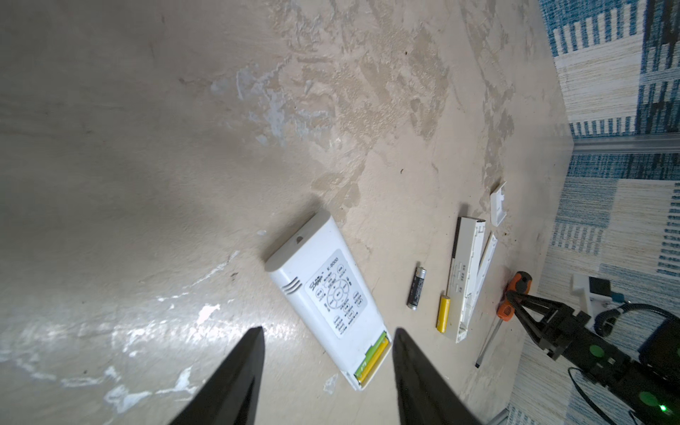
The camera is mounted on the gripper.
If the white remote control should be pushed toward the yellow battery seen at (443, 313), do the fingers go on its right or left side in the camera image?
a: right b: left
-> b
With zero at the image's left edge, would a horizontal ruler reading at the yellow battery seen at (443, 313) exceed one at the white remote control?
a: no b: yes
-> b
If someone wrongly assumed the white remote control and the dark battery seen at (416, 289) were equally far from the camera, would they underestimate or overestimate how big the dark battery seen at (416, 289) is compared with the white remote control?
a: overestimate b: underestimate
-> b
